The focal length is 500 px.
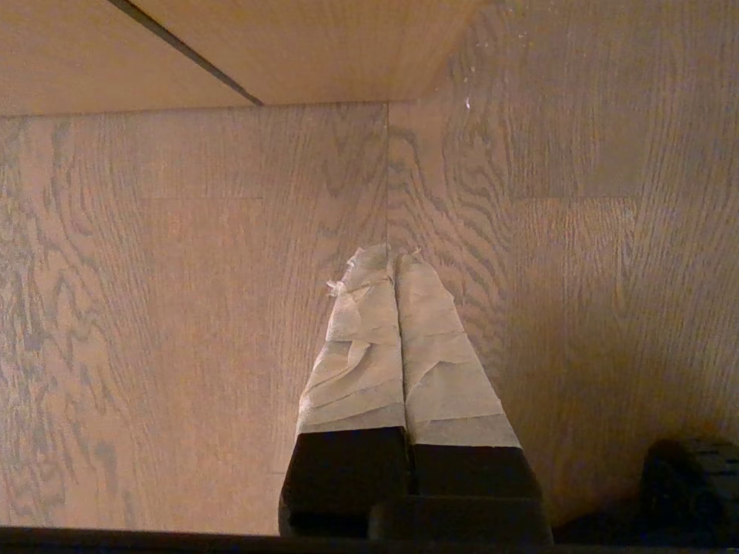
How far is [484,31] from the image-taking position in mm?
501

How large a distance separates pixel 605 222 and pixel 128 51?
1.544 ft

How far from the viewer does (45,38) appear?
0.802 feet

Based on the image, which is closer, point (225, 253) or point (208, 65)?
point (208, 65)

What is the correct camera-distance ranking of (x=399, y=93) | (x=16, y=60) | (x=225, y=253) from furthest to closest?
(x=225, y=253), (x=399, y=93), (x=16, y=60)

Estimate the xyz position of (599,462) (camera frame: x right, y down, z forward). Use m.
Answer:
(0.267, 0.216, 0.595)

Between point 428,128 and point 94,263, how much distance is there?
0.391 meters

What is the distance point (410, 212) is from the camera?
0.534 meters

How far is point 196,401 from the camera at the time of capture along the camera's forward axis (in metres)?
0.572

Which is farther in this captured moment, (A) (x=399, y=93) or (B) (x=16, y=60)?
(A) (x=399, y=93)

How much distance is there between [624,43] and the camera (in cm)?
50.6

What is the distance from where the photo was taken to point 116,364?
0.563 meters

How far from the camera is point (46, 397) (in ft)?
1.870

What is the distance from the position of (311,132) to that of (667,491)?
521 mm

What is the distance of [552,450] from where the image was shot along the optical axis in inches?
23.26

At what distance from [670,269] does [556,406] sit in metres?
0.191

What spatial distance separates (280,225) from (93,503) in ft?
1.391

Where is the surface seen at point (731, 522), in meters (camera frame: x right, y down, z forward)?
(0.310, 0.211, 0.442)

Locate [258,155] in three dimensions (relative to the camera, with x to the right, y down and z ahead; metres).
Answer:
(-0.117, -0.127, 0.519)

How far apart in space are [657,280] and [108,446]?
0.656 meters

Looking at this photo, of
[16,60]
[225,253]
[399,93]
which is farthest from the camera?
[225,253]

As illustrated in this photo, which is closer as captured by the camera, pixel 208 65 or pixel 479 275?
pixel 208 65

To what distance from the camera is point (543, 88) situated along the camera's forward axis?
51.3cm
